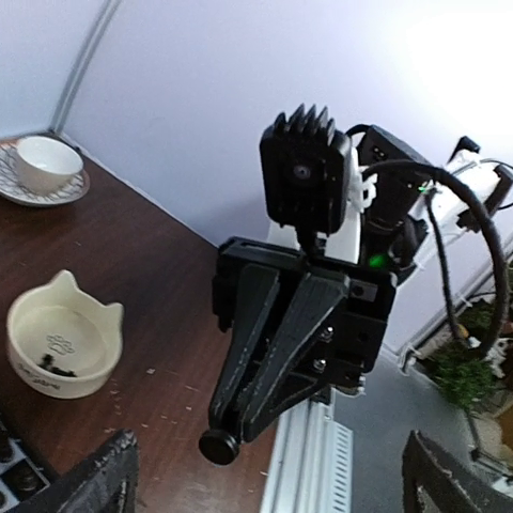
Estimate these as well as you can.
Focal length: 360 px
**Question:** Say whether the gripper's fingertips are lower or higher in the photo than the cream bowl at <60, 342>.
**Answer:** lower

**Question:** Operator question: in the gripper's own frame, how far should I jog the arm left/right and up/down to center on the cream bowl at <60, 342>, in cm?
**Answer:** 23.3 cm to the left and 13.2 cm down

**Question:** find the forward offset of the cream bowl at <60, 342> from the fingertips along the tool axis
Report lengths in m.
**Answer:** 0.216 m

